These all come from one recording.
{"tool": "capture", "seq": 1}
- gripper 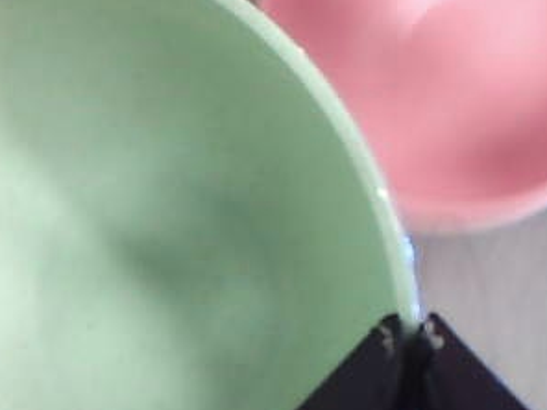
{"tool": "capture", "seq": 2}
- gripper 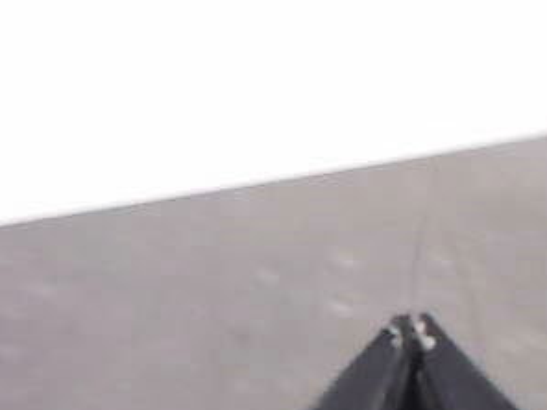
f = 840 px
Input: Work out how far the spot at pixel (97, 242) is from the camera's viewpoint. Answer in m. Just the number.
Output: 0.813
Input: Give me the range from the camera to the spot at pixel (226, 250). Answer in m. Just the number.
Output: 0.761
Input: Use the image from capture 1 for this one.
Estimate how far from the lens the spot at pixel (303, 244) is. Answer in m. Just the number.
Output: 0.176
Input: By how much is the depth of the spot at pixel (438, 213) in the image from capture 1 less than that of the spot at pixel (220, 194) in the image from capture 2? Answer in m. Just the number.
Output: 0.540
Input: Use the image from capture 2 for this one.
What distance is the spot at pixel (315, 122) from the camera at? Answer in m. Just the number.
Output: 0.861
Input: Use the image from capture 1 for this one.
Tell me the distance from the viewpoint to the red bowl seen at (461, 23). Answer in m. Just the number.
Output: 0.383
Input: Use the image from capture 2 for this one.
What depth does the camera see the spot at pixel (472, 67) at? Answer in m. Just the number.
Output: 0.849
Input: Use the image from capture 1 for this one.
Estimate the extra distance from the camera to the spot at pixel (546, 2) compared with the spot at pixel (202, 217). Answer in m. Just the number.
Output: 0.160
